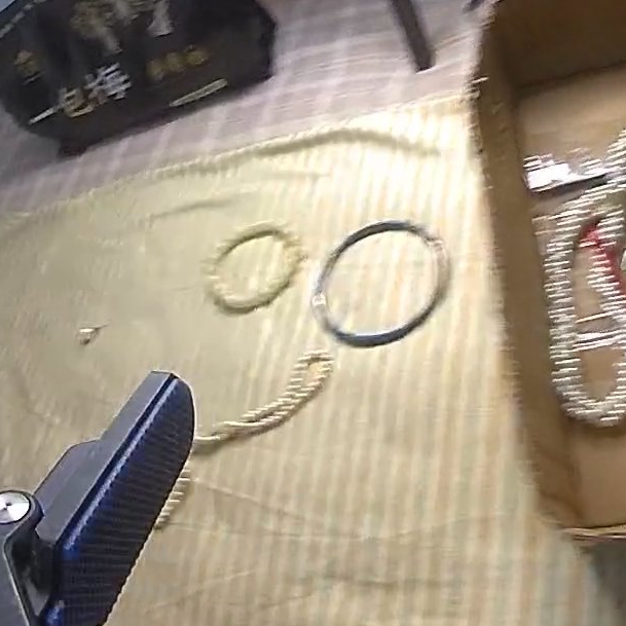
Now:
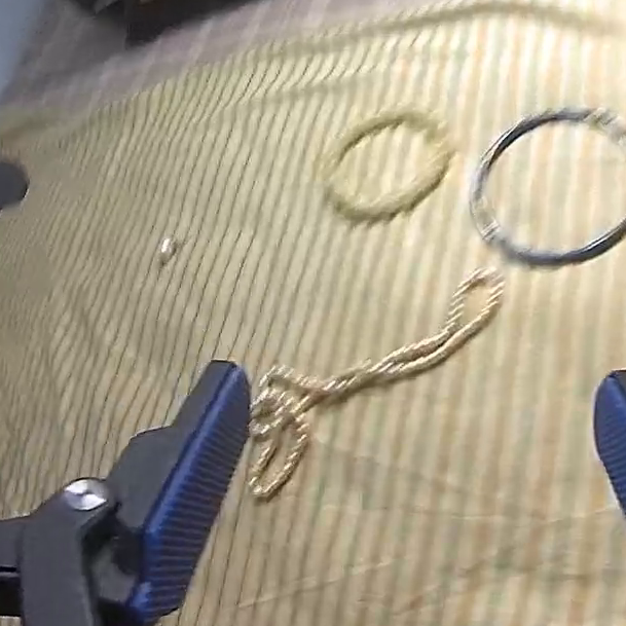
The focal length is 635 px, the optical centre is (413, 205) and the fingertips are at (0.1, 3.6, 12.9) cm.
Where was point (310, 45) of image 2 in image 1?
[202, 166]
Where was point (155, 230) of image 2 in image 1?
[78, 318]
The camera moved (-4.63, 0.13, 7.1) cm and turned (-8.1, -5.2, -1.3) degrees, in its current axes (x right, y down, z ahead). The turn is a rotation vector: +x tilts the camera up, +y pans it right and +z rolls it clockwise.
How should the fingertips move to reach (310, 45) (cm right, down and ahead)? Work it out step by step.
Same point in image 1: (202, 166)
Lens distortion: too large to triangulate
Depth by eye: about 34.8 cm
Right of the camera: about -5.8 cm
Down from the camera: about -9.0 cm
Offset = (right, down, depth) - fingertips = (-5.8, -9.0, 34.8) - (0.1, 3.6, 12.9) = (-5.9, -12.6, 21.9) cm
If I closed now, would that point be between the fingertips? no
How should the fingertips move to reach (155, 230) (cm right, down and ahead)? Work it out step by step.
Same point in image 1: (78, 318)
Lens distortion: too large to triangulate
Depth by eye: about 33.1 cm
Right of the camera: about -14.3 cm
Down from the camera: about 1.4 cm
Offset = (right, down, depth) - fingertips = (-14.3, 1.4, 33.1) - (0.1, 3.6, 12.9) = (-14.4, -2.2, 20.2) cm
If I closed now, would that point be between the fingertips? no
